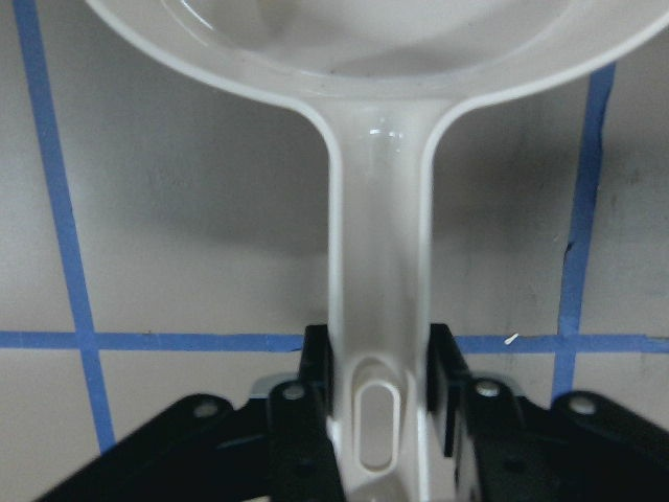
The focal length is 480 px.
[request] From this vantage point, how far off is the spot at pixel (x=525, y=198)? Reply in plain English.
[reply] The spot at pixel (x=525, y=198) sits 8.6 in from the camera.
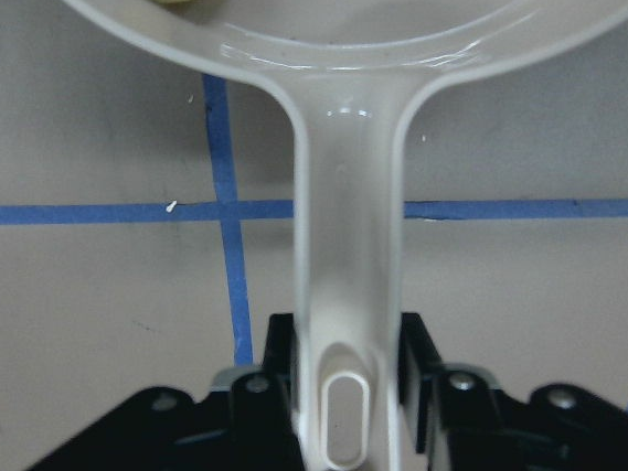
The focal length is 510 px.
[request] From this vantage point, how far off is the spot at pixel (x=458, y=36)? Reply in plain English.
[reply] The spot at pixel (x=458, y=36) sits 7.0 in from the camera.
